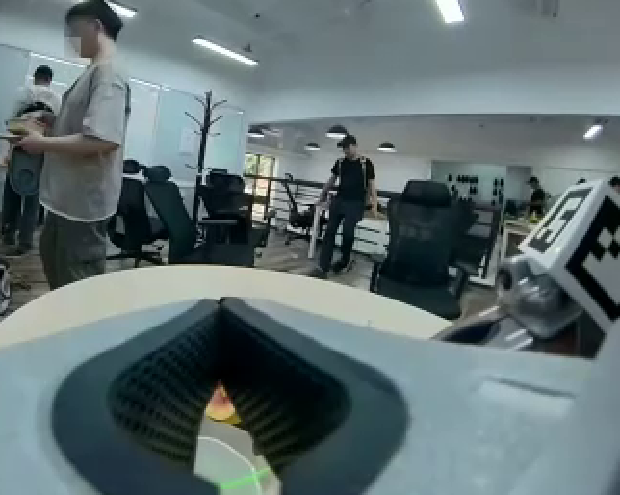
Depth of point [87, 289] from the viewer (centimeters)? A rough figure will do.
Around 52 cm.
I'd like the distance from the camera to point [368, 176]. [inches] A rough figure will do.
132 in, roughly.
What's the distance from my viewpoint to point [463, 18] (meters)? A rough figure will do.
Point [463, 18] sits about 2.29 m away.
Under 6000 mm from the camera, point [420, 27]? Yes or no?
yes
